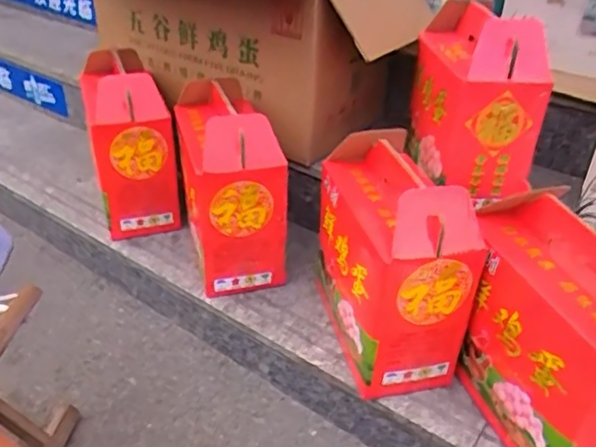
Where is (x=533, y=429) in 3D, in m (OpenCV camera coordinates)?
(0.295, 0.258, 0.727)

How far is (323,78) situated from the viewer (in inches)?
41.04

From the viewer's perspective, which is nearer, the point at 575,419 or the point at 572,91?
the point at 575,419

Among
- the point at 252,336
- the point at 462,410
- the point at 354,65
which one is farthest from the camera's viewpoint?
the point at 354,65

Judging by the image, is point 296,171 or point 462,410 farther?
point 296,171

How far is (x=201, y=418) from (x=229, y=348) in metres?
0.142

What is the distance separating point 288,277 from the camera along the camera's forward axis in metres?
1.107

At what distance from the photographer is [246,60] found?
1.120 metres

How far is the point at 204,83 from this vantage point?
1.184 m

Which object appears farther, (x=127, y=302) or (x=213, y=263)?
(x=127, y=302)

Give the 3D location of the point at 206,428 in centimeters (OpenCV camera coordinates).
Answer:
(-15.0, 33.6, 95.2)

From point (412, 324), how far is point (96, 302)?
70.6 cm

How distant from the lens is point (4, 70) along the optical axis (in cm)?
173.8

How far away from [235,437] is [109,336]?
1.114ft

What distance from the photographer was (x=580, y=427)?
26.35 inches

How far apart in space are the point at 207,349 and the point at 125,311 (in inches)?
8.02

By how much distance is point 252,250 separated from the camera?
1.028 metres

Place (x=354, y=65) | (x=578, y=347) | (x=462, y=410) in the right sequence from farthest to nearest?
(x=354, y=65) → (x=462, y=410) → (x=578, y=347)

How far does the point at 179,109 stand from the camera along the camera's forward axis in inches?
43.02

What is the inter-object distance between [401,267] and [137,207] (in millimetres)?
630

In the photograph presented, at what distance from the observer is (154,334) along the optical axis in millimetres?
1112

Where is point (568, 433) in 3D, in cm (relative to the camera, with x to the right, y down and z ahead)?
(31.6, 24.6, 67.9)

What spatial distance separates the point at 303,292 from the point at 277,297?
0.199 feet
